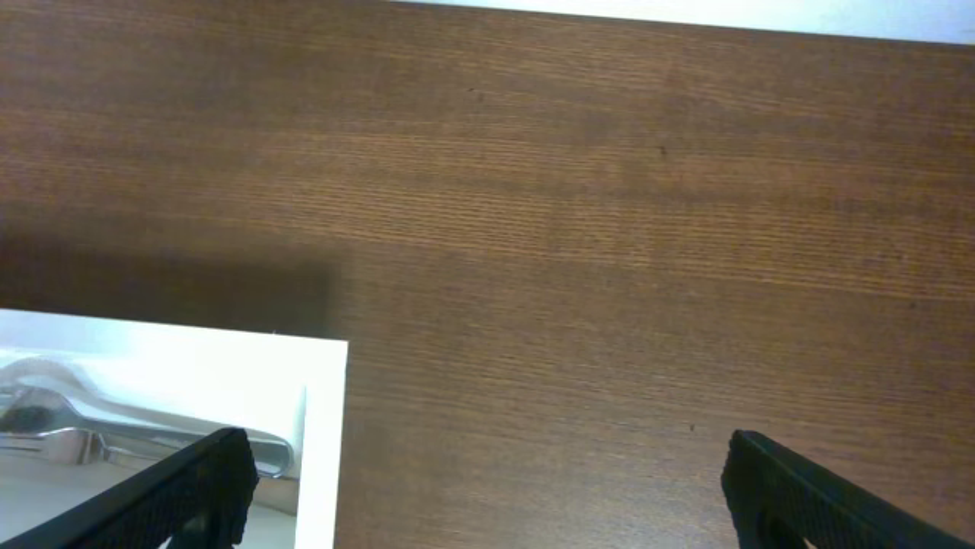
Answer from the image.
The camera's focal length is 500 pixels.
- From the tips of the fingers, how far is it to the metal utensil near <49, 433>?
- Approximately 12.7in.
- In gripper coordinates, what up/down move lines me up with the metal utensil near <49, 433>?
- Down by 5.2in.
